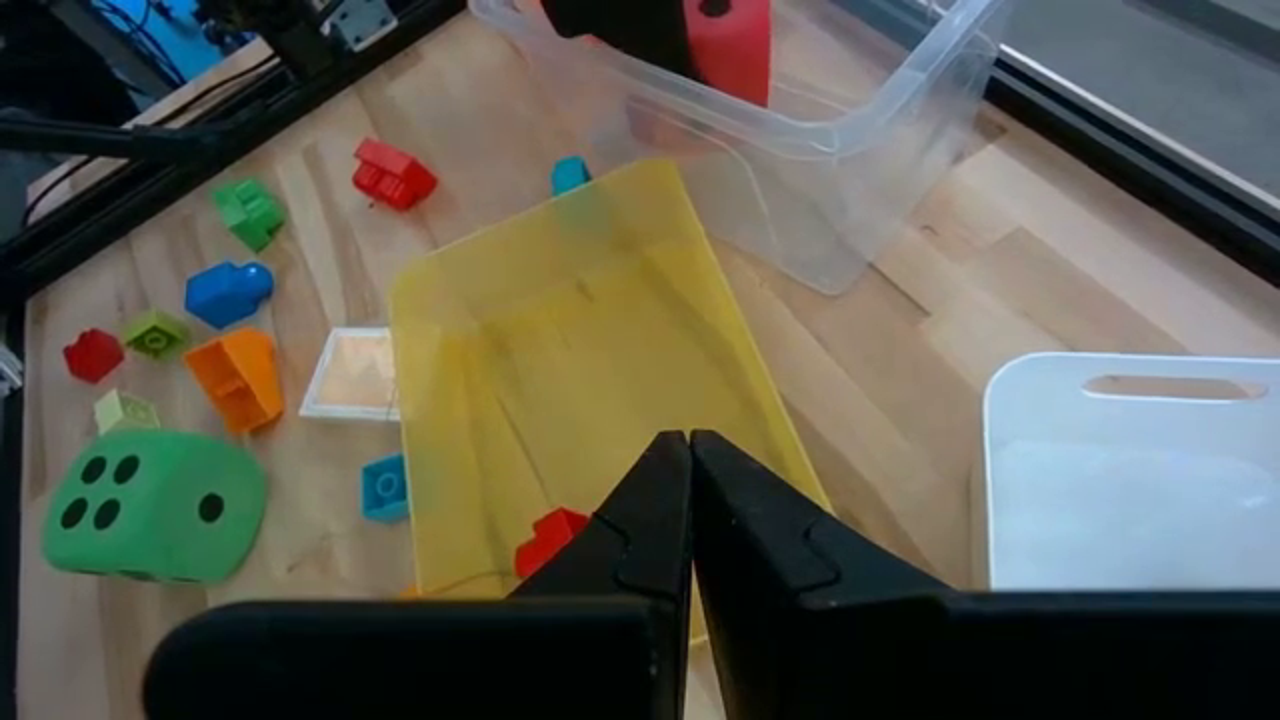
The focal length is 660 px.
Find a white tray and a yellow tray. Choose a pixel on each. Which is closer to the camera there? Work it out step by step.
White tray: pixel (1131, 471), depth: about 29.7 cm
Yellow tray: pixel (571, 361), depth: about 41.7 cm
Depths: 29.7 < 41.7
Closer: white tray
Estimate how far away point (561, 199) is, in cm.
39.5
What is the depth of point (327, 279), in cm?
51.7
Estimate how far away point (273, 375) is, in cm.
47.1
